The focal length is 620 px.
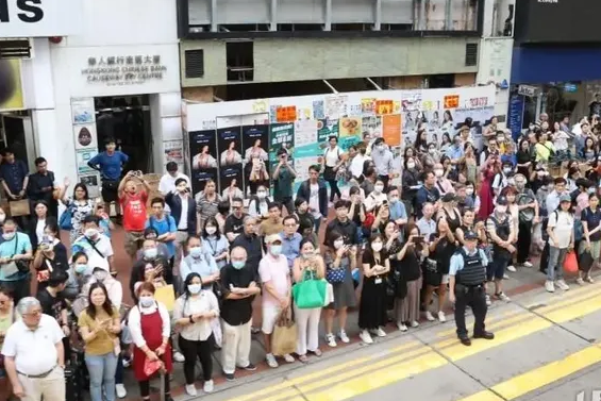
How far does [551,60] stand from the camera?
1956 cm

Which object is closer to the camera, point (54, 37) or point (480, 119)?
point (54, 37)

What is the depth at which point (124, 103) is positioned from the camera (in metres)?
14.0

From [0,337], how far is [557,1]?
18.2 m

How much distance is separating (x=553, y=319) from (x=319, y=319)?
3.72 m

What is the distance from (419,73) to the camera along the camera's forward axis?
17.6m

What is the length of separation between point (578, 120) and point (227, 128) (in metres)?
14.1

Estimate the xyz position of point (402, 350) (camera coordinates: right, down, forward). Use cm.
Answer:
(142, 207, 877)

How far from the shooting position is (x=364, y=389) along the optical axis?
7.88m

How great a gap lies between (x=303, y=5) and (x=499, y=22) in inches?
278

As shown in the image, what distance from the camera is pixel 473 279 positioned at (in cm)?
854

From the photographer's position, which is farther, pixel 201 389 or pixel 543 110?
pixel 543 110

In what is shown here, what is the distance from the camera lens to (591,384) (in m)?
8.00

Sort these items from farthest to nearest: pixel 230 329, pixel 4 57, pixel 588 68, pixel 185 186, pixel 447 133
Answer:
1. pixel 588 68
2. pixel 447 133
3. pixel 4 57
4. pixel 185 186
5. pixel 230 329

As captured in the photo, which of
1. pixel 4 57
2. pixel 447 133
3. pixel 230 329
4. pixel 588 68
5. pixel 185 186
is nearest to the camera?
pixel 230 329

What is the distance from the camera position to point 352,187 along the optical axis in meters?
11.4

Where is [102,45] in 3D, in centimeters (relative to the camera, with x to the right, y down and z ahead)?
(-407, -321, 1290)

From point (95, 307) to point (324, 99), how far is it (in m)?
9.65

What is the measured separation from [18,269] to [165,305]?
228cm

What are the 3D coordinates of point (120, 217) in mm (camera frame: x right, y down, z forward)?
(-3763, 342, 13360)

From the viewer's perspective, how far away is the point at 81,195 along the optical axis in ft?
31.2

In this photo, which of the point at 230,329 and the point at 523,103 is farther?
the point at 523,103

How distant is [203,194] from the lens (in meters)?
10.5
